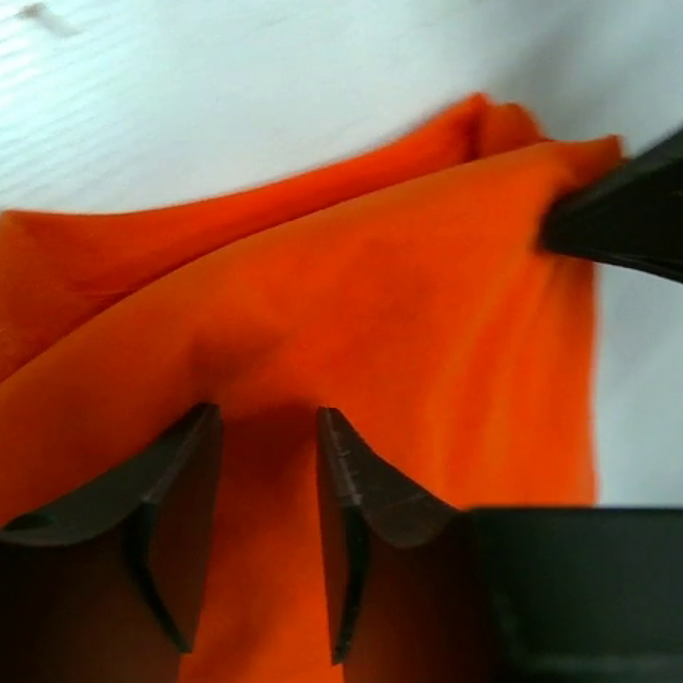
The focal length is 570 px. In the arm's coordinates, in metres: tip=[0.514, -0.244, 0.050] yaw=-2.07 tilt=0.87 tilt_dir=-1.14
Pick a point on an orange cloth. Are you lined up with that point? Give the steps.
Orange cloth: pixel (376, 284)
Going straight down, the gripper lands at: (253, 413)
Error right in the image ≈ 0.040 m
Error up in the image ≈ 0.032 m
Image right, in the arm's axes = (cos(yaw), sin(yaw)) = (cos(-2.07), sin(-2.07)) = (-0.479, -0.878)
Image up, in the arm's axes = (-sin(yaw), cos(yaw)) = (0.878, -0.479)
Move = error right × image right + error up × image up = 0.040 × (-0.479, -0.878) + 0.032 × (0.878, -0.479) = (0.009, -0.050) m
Target = tip + move = (0.514, -0.244) + (0.009, -0.050) = (0.523, -0.294) m
Length of the move = √(0.009² + (-0.050)²) = 0.051 m
Lined up (within 0.02 m)? 0.051 ≥ 0.02, so no
